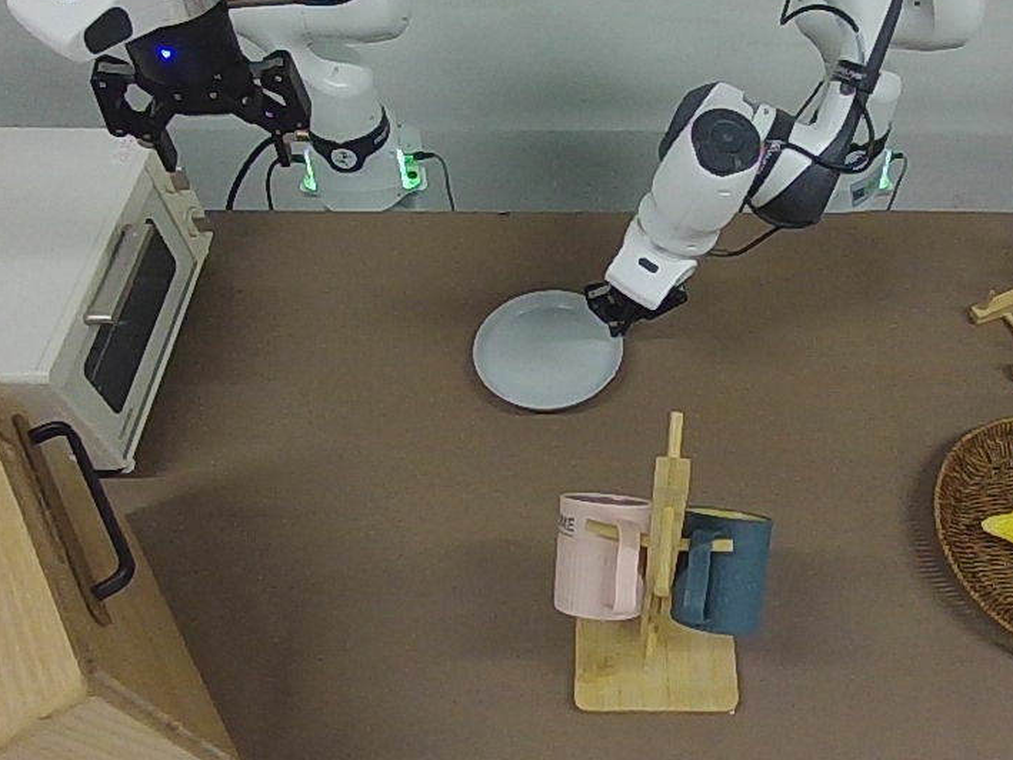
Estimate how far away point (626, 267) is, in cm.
90.1
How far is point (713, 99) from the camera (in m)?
0.89
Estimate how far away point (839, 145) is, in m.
0.89
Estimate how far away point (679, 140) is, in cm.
83.1
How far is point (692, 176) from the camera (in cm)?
82.2
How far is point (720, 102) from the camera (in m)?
0.88
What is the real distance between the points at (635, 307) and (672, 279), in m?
0.15
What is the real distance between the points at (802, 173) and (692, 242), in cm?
13.1
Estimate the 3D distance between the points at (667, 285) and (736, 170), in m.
0.14
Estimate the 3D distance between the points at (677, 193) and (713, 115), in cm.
8.0
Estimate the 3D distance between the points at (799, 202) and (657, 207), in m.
0.15
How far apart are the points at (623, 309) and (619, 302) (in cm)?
1.3
